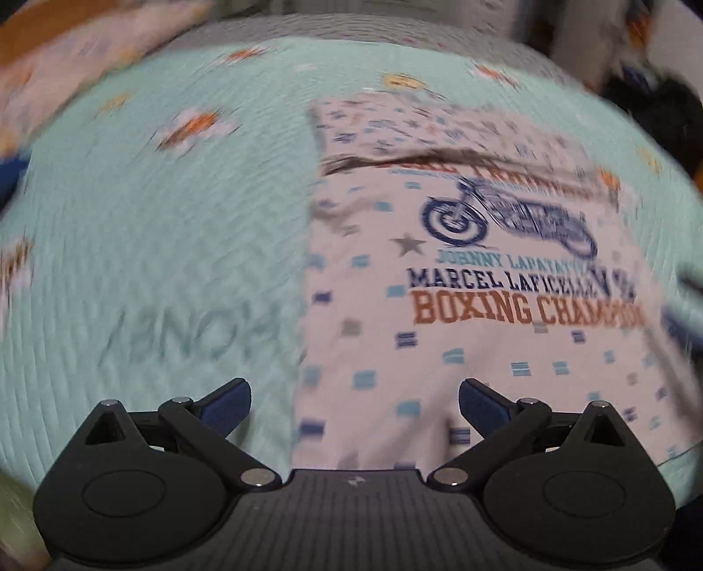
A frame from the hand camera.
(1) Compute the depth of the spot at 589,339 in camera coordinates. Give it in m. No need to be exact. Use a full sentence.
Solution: In this image, the depth of the spot at 589,339 is roughly 0.20 m.
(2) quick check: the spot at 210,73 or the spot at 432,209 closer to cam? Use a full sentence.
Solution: Comparing how far the spot at 210,73 and the spot at 432,209 are from the camera, the nearer is the spot at 432,209.
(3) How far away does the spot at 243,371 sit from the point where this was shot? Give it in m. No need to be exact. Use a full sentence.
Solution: In this image, the depth of the spot at 243,371 is roughly 0.18 m.
